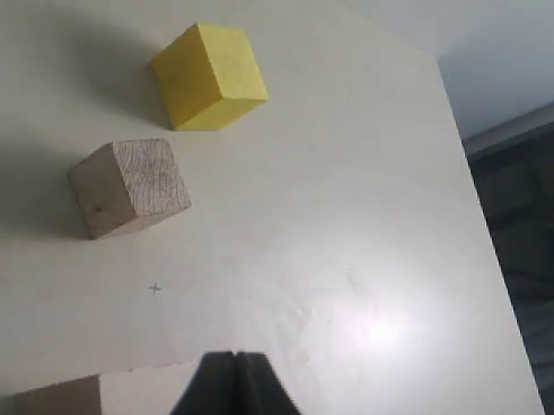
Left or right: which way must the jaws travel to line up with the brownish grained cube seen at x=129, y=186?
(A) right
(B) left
B
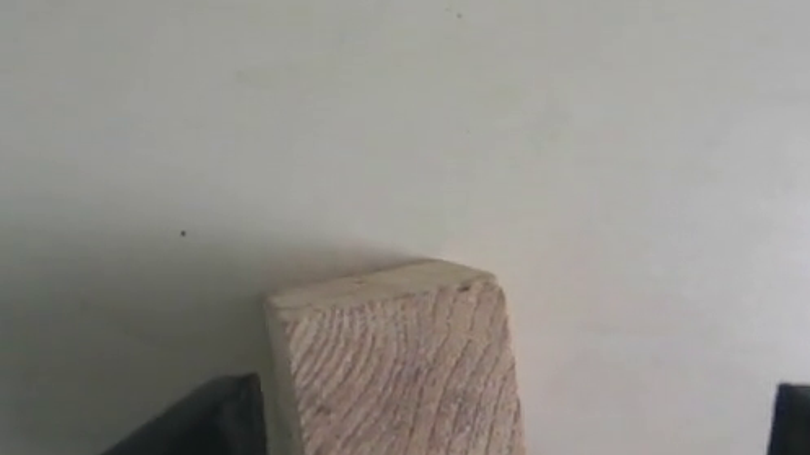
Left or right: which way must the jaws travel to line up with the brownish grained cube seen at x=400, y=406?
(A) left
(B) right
A
